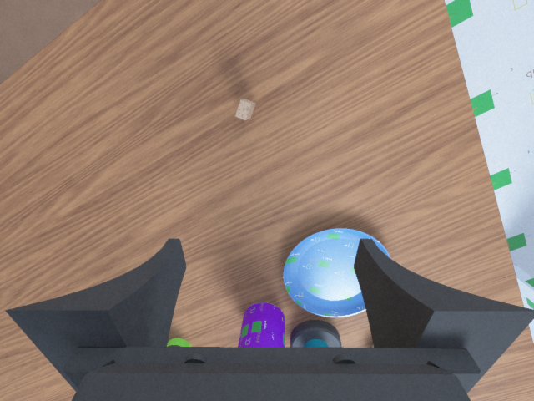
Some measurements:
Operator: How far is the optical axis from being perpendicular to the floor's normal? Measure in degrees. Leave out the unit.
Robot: 68
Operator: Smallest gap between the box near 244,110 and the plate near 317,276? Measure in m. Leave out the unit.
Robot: 0.183
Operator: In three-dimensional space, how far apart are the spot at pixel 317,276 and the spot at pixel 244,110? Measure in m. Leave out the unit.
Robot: 0.278
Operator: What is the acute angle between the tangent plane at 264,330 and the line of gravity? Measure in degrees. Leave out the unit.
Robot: 0
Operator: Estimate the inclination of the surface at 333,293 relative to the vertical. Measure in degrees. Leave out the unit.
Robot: 90
